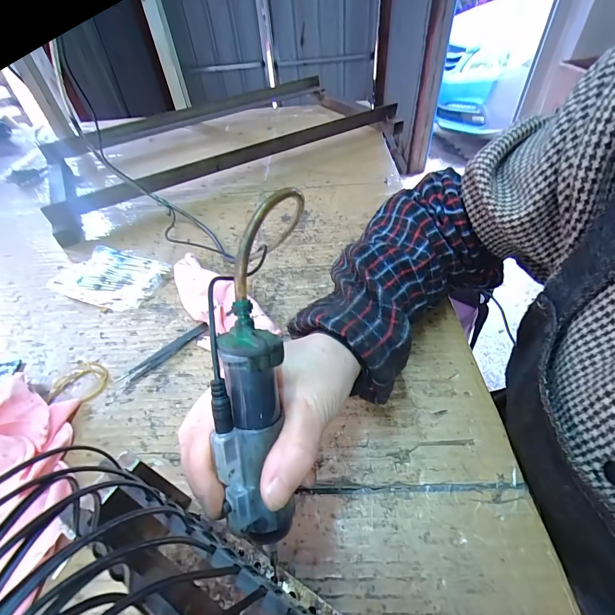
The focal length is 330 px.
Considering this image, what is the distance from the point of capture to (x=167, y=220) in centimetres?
50.4

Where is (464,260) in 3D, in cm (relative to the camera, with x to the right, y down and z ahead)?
(14.6, -4.4, 30.3)

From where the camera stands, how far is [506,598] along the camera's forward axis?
0.189 metres

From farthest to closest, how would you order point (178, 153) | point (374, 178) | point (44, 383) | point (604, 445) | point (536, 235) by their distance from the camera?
point (178, 153) → point (374, 178) → point (44, 383) → point (536, 235) → point (604, 445)

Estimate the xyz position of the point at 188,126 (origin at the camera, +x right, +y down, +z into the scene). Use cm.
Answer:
(-28.0, -42.4, 76.6)

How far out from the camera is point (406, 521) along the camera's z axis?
21.9 centimetres

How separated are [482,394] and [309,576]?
0.622ft

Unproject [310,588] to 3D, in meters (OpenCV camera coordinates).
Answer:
(0.002, 0.172, 0.199)

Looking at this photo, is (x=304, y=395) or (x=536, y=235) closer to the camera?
(x=304, y=395)

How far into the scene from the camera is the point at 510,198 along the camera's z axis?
24.4cm

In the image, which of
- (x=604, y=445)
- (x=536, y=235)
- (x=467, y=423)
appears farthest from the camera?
(x=467, y=423)

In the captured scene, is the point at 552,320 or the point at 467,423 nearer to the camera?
the point at 552,320

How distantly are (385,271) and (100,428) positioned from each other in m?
0.278

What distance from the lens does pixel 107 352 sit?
338 mm

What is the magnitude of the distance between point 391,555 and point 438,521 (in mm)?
39

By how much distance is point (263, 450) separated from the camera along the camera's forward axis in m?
0.156

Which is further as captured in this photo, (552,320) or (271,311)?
(271,311)

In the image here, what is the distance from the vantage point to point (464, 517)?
0.218m

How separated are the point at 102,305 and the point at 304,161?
1.479ft

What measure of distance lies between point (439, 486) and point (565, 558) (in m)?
0.075

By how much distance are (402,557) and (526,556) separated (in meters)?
0.076

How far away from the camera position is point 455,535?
212 mm

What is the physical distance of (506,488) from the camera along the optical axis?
0.228m
